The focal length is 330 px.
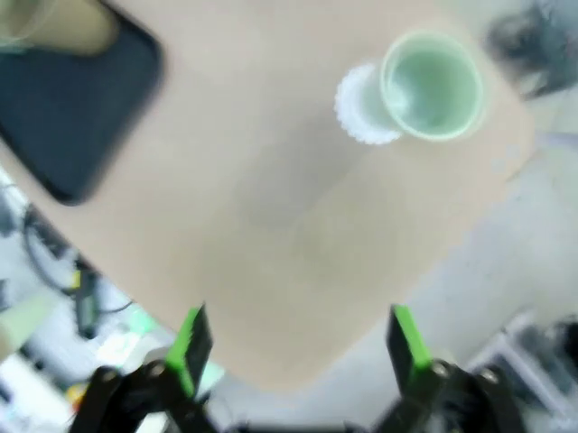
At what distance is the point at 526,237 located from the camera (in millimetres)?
1361

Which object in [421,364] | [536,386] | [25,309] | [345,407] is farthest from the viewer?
[345,407]

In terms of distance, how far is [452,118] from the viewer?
25.5 cm

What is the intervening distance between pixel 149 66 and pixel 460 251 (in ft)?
4.759

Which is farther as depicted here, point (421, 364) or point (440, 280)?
point (440, 280)

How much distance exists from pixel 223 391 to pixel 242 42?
1730mm

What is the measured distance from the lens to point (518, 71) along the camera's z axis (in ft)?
3.875

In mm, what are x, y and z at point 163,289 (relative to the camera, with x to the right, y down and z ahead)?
(-179, 85, 435)

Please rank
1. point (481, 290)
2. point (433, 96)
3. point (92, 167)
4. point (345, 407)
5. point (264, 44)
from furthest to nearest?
1. point (345, 407)
2. point (481, 290)
3. point (92, 167)
4. point (264, 44)
5. point (433, 96)

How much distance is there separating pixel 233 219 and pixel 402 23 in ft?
1.088

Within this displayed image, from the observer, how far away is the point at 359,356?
1.556 m

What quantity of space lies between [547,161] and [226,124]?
5.413 feet

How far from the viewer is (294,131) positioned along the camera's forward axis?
37.7 cm

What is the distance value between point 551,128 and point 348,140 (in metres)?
1.623

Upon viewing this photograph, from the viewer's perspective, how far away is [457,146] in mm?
378

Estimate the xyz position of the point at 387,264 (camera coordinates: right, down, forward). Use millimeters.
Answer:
(130, 48, 421)

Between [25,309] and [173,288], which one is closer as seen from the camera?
[173,288]

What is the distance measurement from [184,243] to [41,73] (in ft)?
1.149

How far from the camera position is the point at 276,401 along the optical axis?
1.649 metres

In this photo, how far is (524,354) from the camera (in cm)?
136.7

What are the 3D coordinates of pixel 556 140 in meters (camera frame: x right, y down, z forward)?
(0.995, -0.331, 0.898)

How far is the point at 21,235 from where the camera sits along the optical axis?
56.2cm
